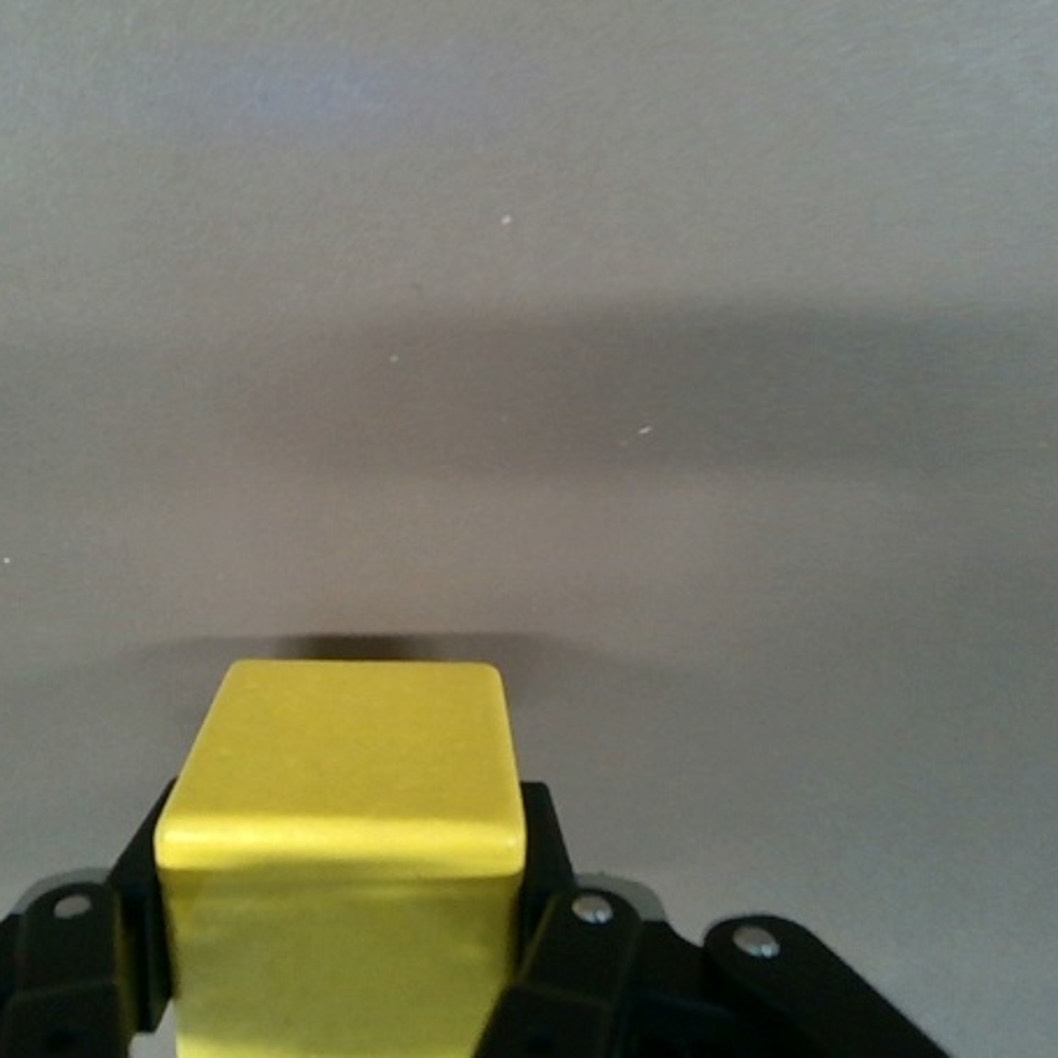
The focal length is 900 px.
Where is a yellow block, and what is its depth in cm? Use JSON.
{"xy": [341, 832], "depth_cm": 12.5}
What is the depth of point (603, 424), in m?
0.17
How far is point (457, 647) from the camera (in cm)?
18.2
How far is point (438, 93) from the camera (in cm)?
14.8
